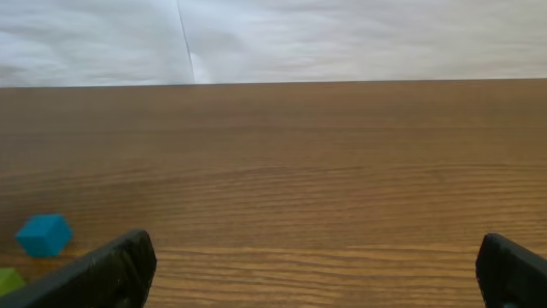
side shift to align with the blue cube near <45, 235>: left: 242 millimetres
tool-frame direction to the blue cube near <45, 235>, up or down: down
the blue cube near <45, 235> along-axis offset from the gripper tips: 149 millimetres
